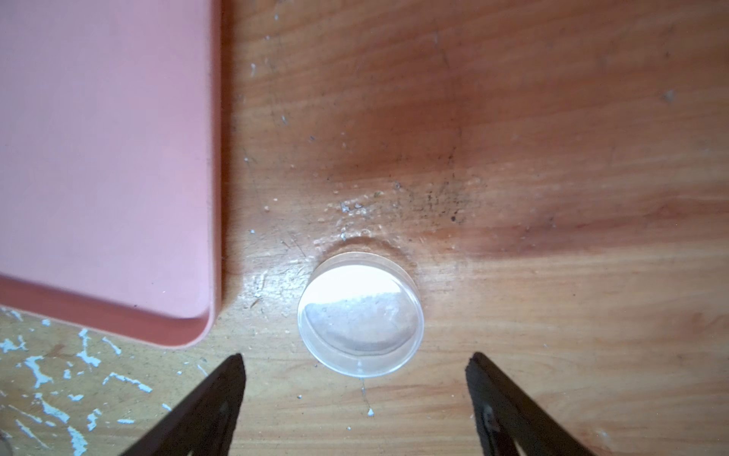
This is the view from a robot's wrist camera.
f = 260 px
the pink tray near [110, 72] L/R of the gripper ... left
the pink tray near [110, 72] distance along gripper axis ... 63 millimetres
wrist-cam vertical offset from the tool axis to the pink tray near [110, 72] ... 93 millimetres up
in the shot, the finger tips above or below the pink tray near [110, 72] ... below
